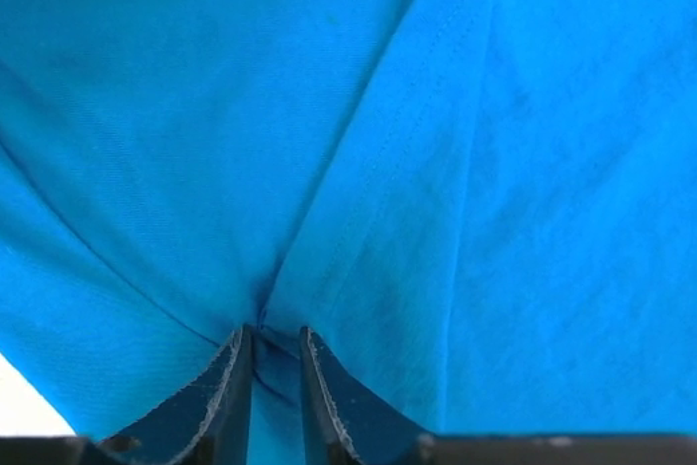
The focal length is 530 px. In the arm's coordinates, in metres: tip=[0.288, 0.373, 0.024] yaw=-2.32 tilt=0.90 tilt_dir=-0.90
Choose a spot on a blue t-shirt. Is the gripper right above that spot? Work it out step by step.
Blue t-shirt: pixel (190, 110)
Spot straight below the gripper: (271, 343)
Offset right in the image ≈ -0.024 m
Offset up in the image ≈ 0.065 m
Image right, in the arm's axes = (cos(yaw), sin(yaw)) = (cos(-2.32), sin(-2.32)) = (-0.681, -0.732)
Image up, in the arm's axes = (-sin(yaw), cos(yaw)) = (0.732, -0.681)
Move = offset right · image right + offset up · image up = -0.024 · (-0.681, -0.732) + 0.065 · (0.732, -0.681) = (0.064, -0.027) m
New position = tip + move = (0.288, 0.373) + (0.064, -0.027) = (0.352, 0.346) m
Length of the move = √(0.064² + (-0.027)²) = 0.069 m
Lined up (within 0.02 m)? 0.069 ≥ 0.02, so no
